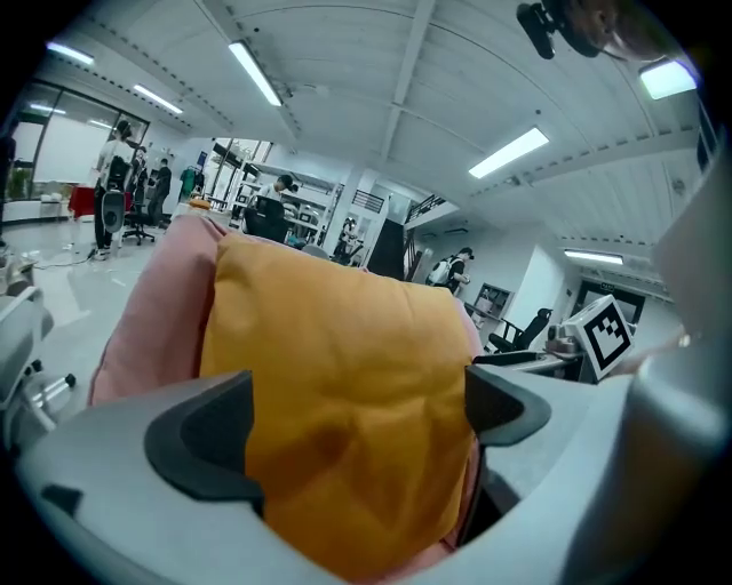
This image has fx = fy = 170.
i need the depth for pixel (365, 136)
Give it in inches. Pixel (365, 136) sits about 99 inches away.
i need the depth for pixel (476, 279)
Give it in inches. Pixel (476, 279) sits about 159 inches away.
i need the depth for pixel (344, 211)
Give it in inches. Pixel (344, 211) sits about 127 inches away.
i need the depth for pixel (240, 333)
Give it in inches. Pixel (240, 333) sits about 5 inches away.
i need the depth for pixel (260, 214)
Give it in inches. Pixel (260, 214) sits about 54 inches away.
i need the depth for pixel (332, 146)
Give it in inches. Pixel (332, 146) sits about 117 inches away.
